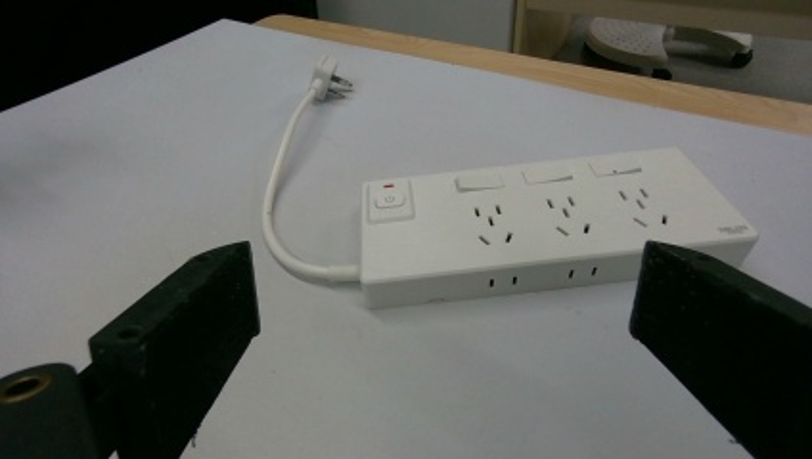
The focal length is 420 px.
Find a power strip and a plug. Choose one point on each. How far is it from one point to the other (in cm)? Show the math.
Power strip: pixel (556, 224), depth ~ 23.8 cm
Plug: pixel (326, 79), depth ~ 39.5 cm
Gap across the image ~ 21.4 cm
Depth gap = 39.5 - 23.8 = 15.7 cm
Total distance = sqrt(gap across the image**2 + depth gap**2) = sqrt(21.4**2 + 15.7**2) = 26.5 cm
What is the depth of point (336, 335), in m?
0.23
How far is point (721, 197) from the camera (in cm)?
24.1
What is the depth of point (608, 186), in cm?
25.6
